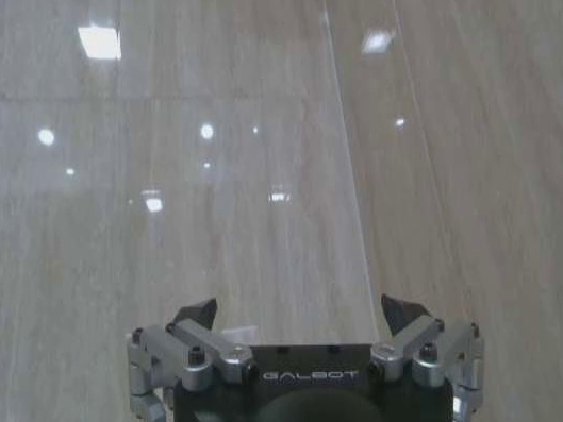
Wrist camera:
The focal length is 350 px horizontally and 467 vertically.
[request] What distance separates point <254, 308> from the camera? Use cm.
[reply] 56.5 cm
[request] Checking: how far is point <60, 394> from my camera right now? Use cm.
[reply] 48.9 cm
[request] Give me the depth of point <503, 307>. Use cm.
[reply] 32.4 cm
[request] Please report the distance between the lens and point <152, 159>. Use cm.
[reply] 63.9 cm
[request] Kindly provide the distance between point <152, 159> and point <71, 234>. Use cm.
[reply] 16.4 cm
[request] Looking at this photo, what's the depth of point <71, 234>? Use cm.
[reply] 57.3 cm
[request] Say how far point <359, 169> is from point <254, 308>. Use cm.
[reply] 27.4 cm
